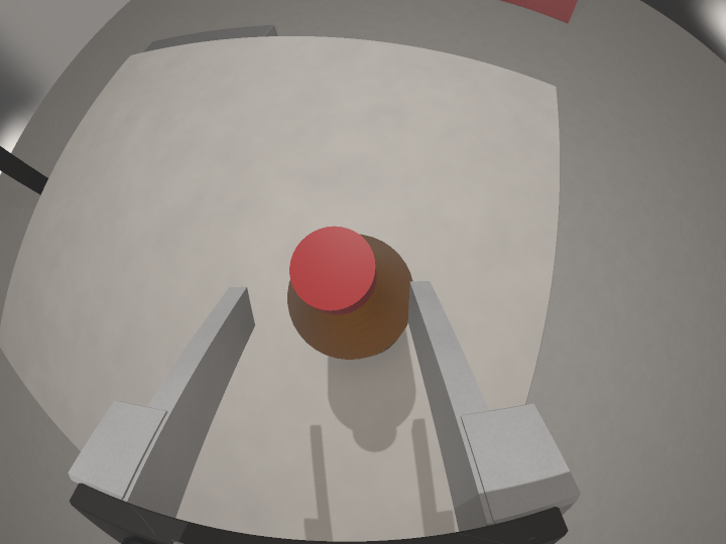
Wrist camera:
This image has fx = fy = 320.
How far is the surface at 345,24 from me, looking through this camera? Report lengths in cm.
Approximately 150.5 centimeters.
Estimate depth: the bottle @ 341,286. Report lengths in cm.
Approximately 10.5 centimeters.
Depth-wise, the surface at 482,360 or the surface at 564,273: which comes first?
The surface at 482,360.
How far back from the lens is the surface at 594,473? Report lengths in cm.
Approximately 82.6 centimeters.
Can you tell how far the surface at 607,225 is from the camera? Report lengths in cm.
Approximately 107.4 centimeters.
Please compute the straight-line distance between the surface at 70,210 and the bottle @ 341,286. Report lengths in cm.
Approximately 53.4 centimeters.
